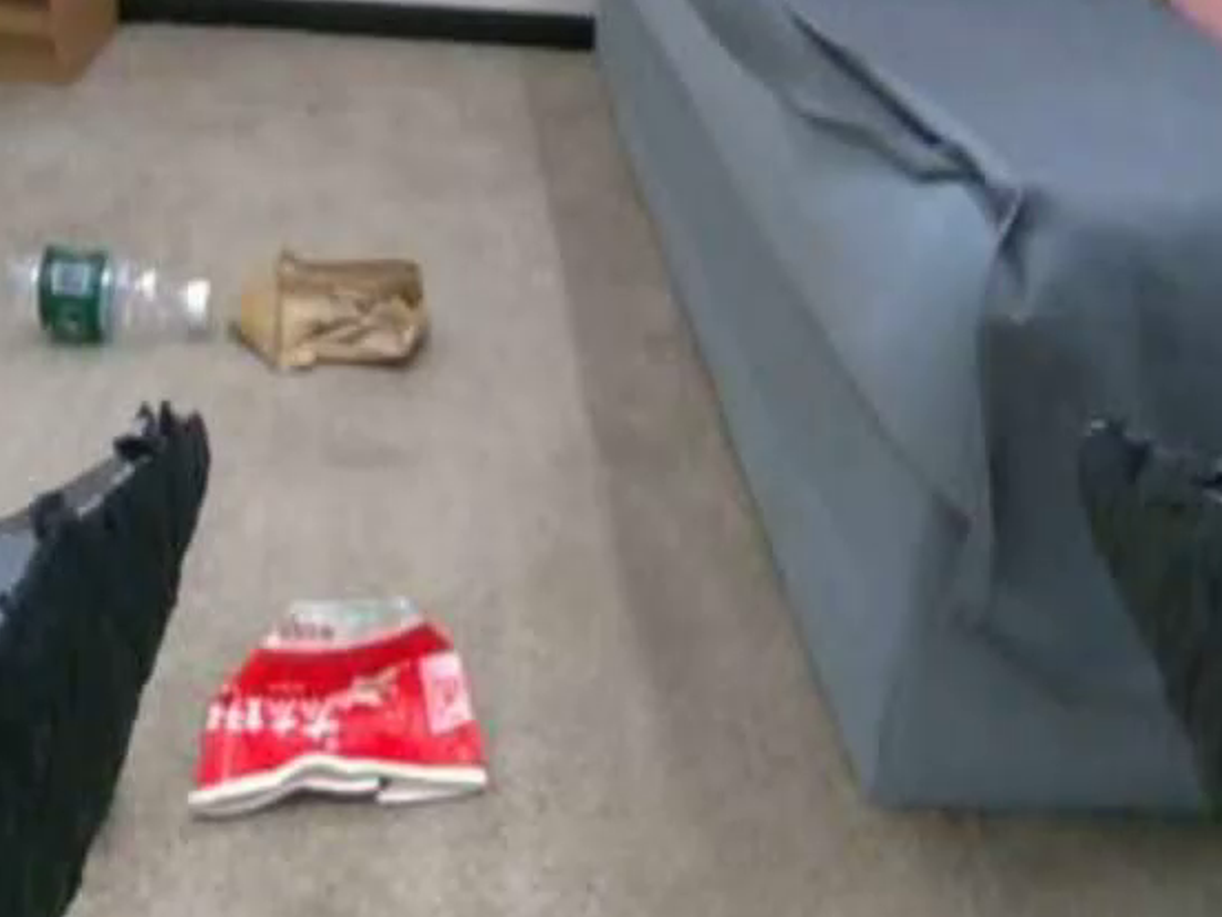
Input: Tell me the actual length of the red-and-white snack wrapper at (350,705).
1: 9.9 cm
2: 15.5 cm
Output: 2
